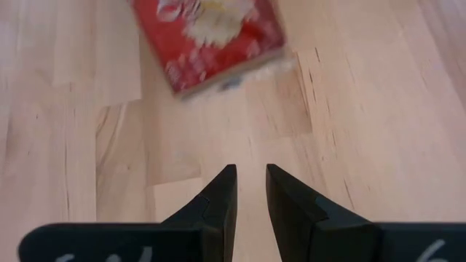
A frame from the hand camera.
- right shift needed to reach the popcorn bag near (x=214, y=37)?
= No.
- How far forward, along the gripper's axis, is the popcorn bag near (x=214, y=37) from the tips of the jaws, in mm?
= 128
